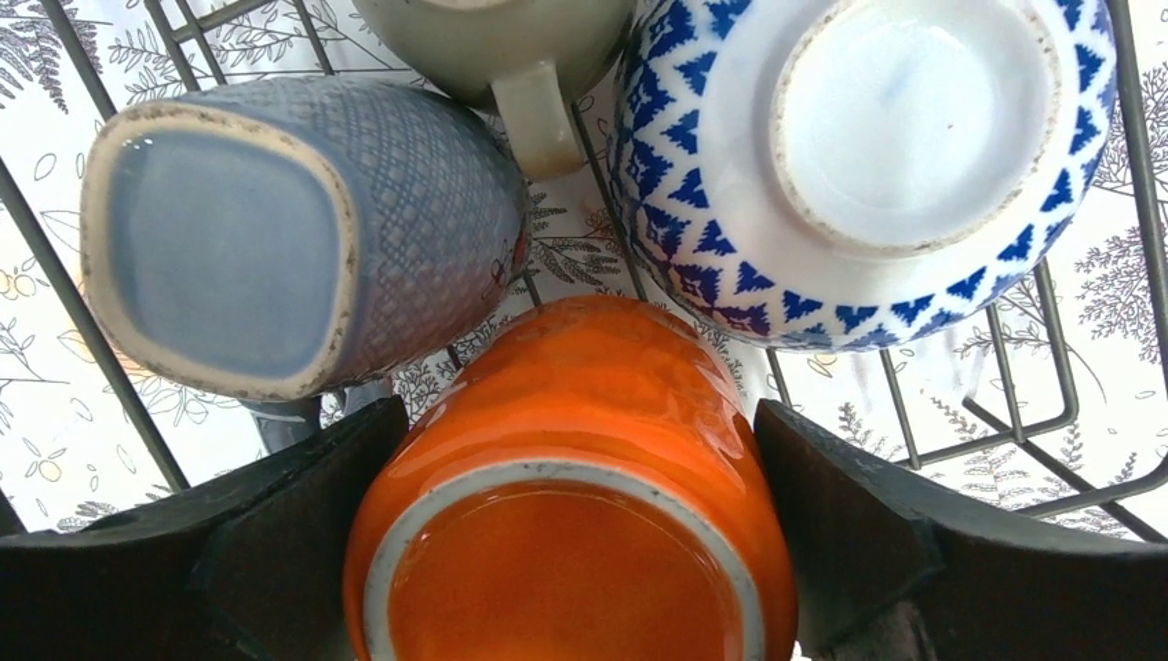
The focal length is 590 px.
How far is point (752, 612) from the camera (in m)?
0.08
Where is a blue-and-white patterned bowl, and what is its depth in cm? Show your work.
Pixel: (857, 138)
Opposite edges: (612, 175), (1092, 175)
Span in the image = 1092 - 612 = 480 px
True span ≈ 9.4 cm
Depth = focal length * true span / span in the image = 590 * 9.4 / 480 = 11.6 cm
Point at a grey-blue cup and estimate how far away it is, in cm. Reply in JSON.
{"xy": [306, 205], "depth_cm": 8.1}
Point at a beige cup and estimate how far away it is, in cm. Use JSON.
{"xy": [517, 55], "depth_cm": 11.4}
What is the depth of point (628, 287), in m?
0.20
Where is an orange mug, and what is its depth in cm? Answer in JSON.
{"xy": [565, 536], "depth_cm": 8.3}
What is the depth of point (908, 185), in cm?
10.8
